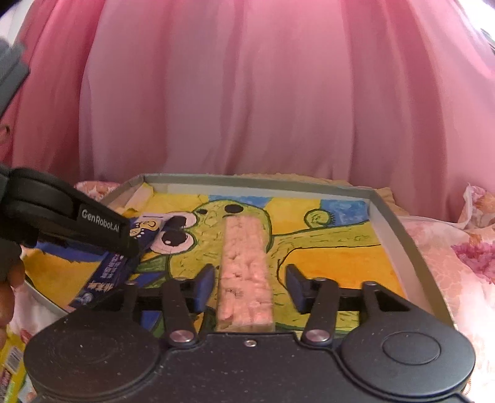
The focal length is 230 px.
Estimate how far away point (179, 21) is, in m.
0.335
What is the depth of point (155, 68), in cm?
36.8
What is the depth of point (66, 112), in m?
0.361
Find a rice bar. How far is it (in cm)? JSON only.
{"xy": [244, 308], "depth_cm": 12.8}
